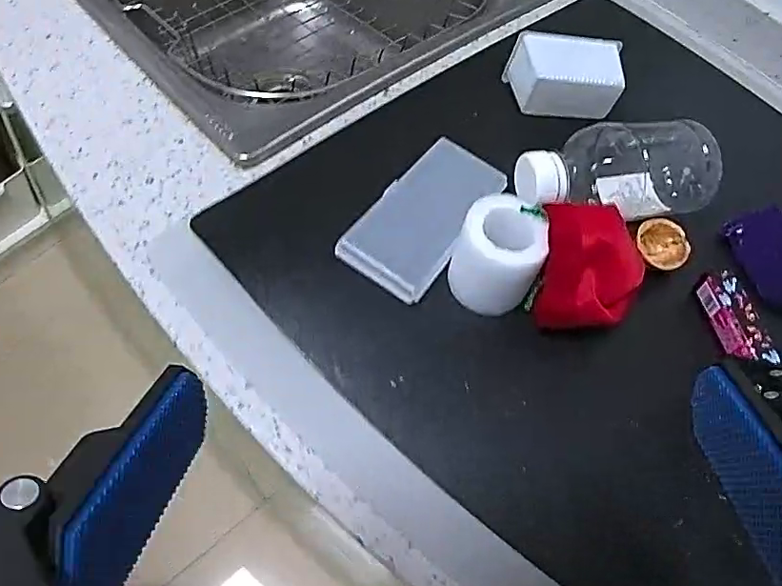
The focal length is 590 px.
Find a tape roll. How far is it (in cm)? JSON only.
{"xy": [500, 252], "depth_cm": 26.5}
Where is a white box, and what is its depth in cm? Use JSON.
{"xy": [558, 76], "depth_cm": 37.2}
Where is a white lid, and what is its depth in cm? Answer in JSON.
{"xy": [537, 171], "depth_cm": 30.7}
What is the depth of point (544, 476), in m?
0.244
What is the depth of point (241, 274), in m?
0.284
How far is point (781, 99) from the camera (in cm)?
49.4
